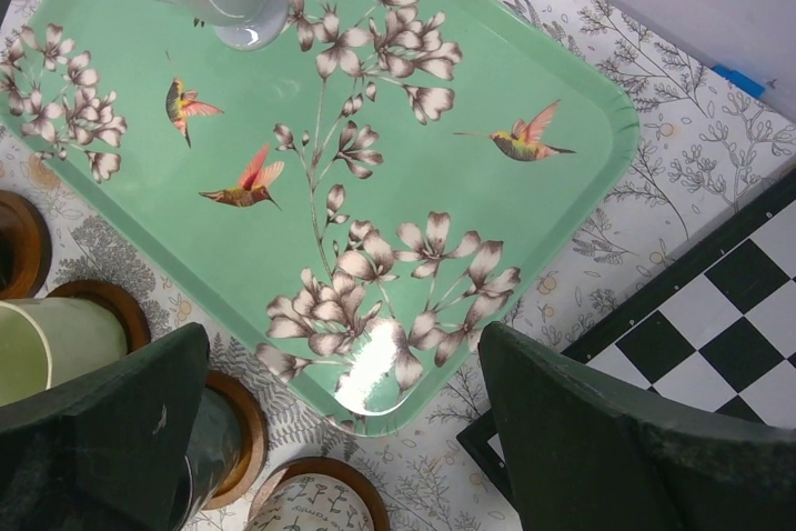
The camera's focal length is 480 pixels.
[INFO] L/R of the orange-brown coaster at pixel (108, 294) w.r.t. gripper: left
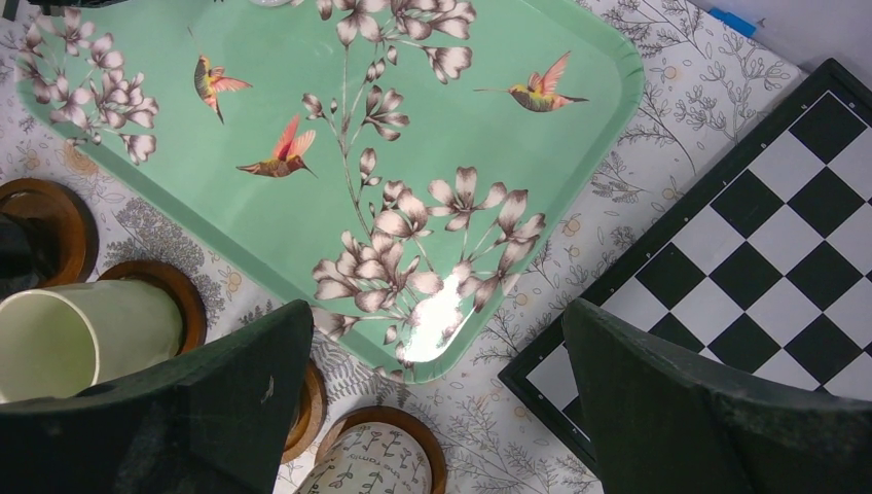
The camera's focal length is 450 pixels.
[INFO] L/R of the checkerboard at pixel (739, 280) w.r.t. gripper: right
